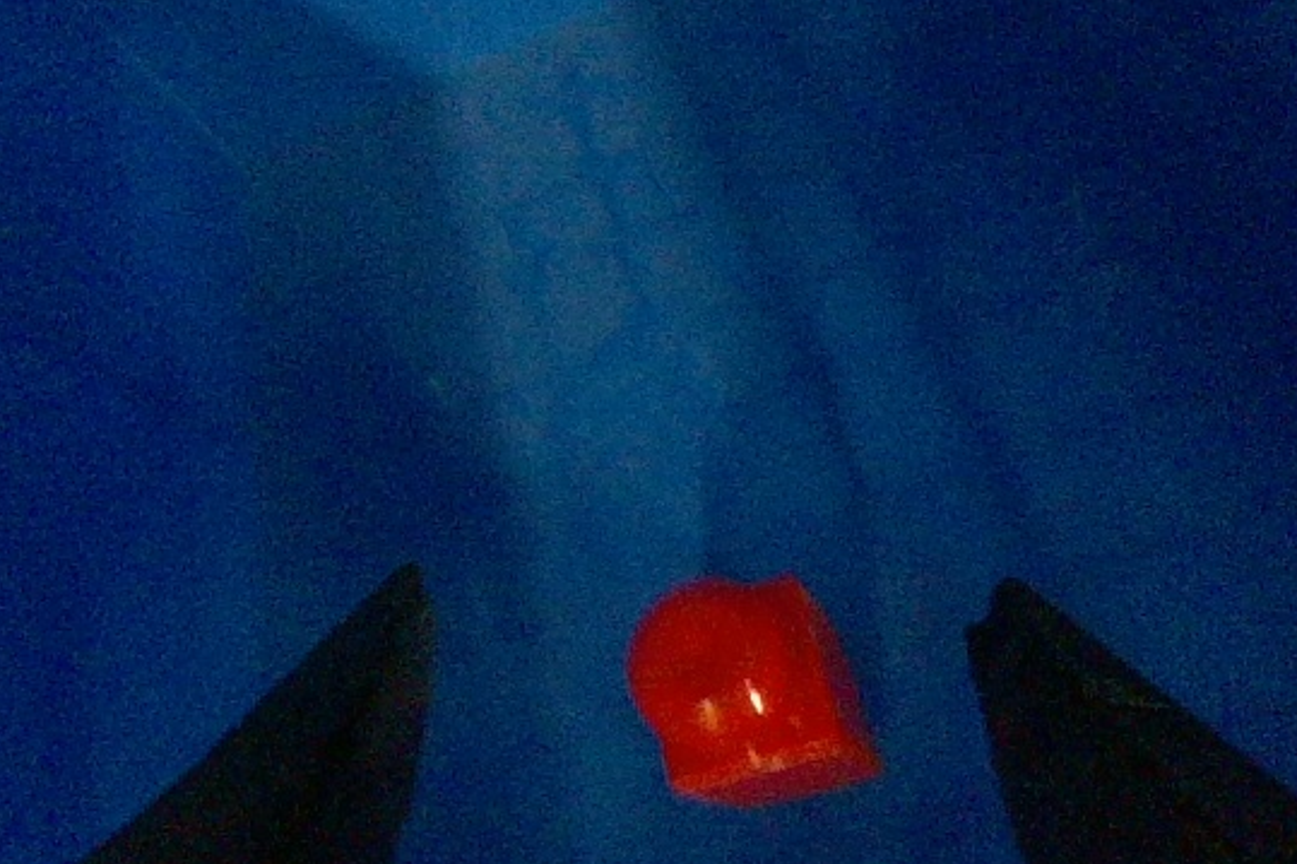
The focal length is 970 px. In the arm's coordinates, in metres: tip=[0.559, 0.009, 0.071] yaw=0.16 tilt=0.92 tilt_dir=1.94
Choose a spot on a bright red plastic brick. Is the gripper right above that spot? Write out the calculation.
Bright red plastic brick: pixel (747, 689)
Spot straight below the gripper: (769, 657)
Error right in the picture ≈ -0.004 m
Error up in the picture ≈ -0.005 m
Picture right, in the arm's axes = (cos(yaw), sin(yaw)) = (cos(0.16), sin(0.16)) = (0.987, 0.159)
Picture up, in the arm's axes = (-sin(yaw), cos(yaw)) = (-0.159, 0.987)
Move = error right × picture right + error up × picture up = -0.004 × (0.987, 0.159) + (-0.005) × (-0.159, 0.987) = (-0.003, -0.006) m
Goal = tip + move = (0.559, 0.009) + (-0.003, -0.006) = (0.556, 0.003) m
Distance to move = √((-0.003)² + (-0.006)²) = 0.007 m
Lined up (within 0.02 m)? 0.007 < 0.02, so yes
